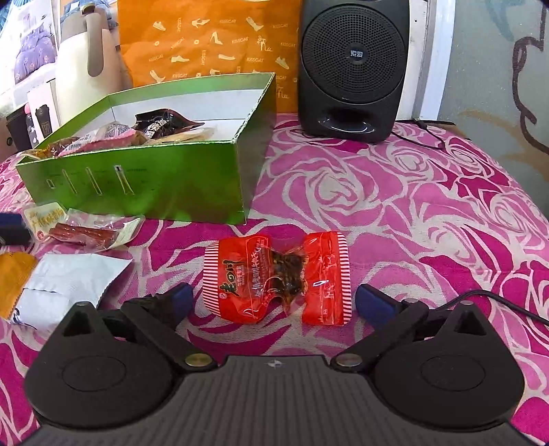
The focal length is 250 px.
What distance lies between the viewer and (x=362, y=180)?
228mm

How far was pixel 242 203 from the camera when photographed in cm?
17.6

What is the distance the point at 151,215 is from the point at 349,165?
0.628 feet

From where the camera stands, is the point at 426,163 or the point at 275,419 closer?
the point at 275,419

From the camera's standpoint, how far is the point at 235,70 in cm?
32.0

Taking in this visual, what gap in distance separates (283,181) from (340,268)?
0.104m

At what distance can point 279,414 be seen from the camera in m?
0.039

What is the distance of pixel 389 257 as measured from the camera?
16.4cm

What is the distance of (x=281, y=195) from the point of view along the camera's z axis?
0.211 metres

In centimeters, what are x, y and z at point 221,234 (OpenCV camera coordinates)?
(-3.9, 0.9, 18.1)

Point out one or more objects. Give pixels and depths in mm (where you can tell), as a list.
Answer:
- white serrated-edge sachet (65, 285): 116 mm
- open green cardboard box (144, 185): 171 mm
- orange packet (14, 278)
- red striped plastic snack packet (276, 278): 142 mm
- pink rose-patterned cloth (395, 206): 202 mm

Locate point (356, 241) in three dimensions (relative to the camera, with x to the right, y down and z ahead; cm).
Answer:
(5.7, 1.3, 17.5)

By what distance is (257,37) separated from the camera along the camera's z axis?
292 millimetres

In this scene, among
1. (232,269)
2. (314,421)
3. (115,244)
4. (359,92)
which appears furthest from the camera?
(359,92)

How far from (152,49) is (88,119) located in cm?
14.3

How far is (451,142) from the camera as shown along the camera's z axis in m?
0.323

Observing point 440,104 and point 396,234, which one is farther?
point 440,104

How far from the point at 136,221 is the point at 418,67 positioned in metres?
0.465
